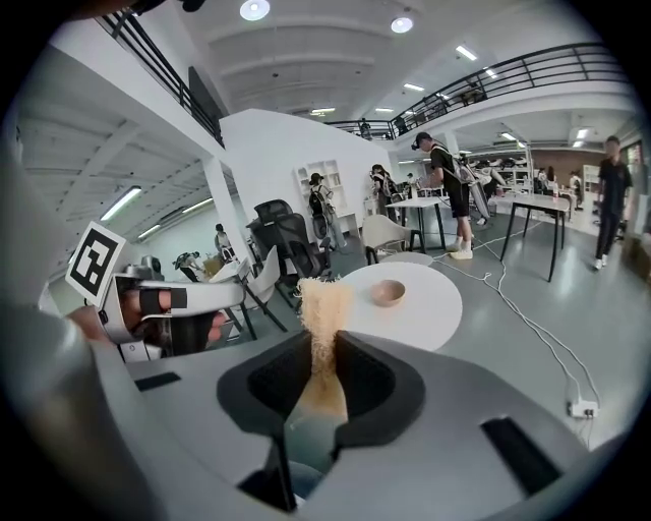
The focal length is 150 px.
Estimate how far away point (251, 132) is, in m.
2.710
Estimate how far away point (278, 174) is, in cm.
309.3
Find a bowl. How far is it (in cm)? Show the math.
Position in the image: (387, 294)
Endpoints: (369, 293), (404, 293)
Size in pixels = 404 - 369 = 35 px
Physical size: about 12.1 cm
Depth = focal length * physical size / size in pixels = 150 * 12.1 / 35 = 51.9 cm
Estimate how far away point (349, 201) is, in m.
3.639
